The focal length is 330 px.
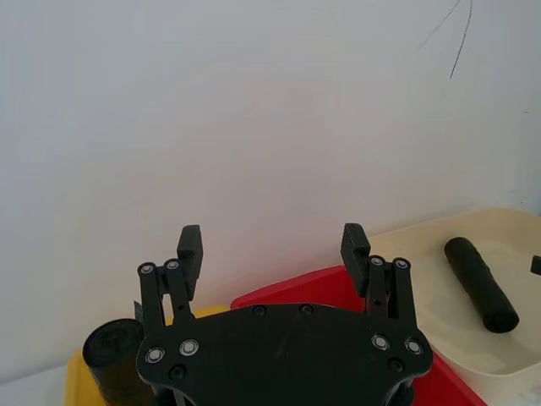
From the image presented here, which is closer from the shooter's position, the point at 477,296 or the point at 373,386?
the point at 373,386

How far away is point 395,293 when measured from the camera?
145 mm

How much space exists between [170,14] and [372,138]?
0.306 meters

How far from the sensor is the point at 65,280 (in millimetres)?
398

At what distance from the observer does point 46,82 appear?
30.3cm

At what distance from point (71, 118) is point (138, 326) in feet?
0.689

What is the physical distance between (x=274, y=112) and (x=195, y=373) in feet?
1.133

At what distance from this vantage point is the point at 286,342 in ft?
0.348

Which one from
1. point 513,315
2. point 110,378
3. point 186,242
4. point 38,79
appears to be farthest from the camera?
point 513,315

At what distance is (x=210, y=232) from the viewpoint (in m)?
0.448

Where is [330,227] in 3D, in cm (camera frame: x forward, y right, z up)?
(53.2, 9.8, -3.6)

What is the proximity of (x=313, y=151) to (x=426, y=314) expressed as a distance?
1.072 feet

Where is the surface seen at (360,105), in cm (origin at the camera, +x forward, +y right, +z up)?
(44.3, 12.1, 13.2)

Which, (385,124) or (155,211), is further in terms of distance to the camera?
(385,124)

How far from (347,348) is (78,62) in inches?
13.22

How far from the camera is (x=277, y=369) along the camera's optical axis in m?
0.098

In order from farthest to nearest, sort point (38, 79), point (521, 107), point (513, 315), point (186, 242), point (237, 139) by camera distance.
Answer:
point (521, 107) > point (513, 315) > point (237, 139) > point (38, 79) > point (186, 242)

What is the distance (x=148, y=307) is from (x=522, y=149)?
75.2 cm

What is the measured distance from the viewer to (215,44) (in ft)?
1.118

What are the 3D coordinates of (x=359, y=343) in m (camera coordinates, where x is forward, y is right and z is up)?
(0.106, 0.029, -0.045)

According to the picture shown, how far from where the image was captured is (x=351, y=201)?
52.4cm

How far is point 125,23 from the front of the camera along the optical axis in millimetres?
305

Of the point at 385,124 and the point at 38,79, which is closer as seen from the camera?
the point at 38,79
